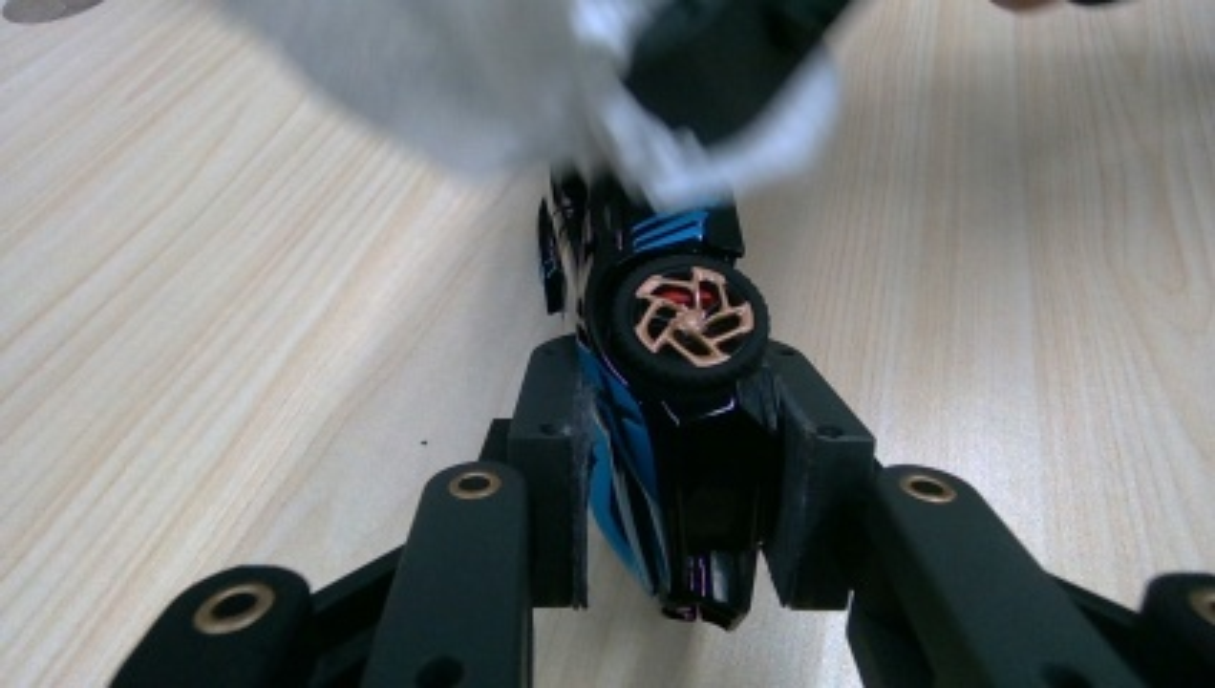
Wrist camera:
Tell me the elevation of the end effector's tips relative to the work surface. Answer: 0.039 m
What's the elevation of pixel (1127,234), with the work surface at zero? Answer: 0.000 m
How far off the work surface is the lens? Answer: 0.136 m
